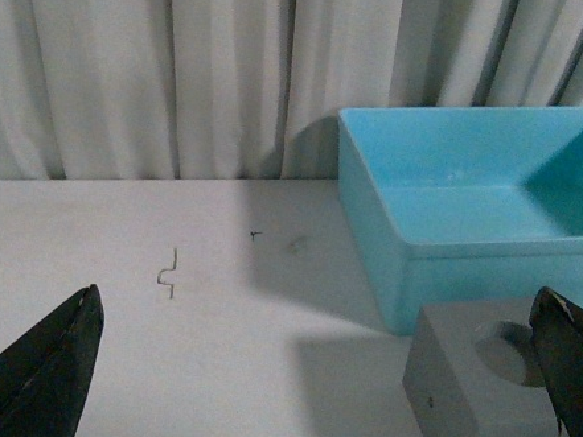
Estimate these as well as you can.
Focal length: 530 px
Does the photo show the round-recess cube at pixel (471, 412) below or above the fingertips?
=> The round-recess cube at pixel (471, 412) appears below the fingertips in the photo.
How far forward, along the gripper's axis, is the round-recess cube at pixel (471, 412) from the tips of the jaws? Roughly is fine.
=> 4 inches from the fingertips.
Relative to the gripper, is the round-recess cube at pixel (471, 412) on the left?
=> No
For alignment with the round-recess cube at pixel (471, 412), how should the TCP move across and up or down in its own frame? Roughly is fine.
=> It's 4 inches right and 7 inches down in the gripper's frame.
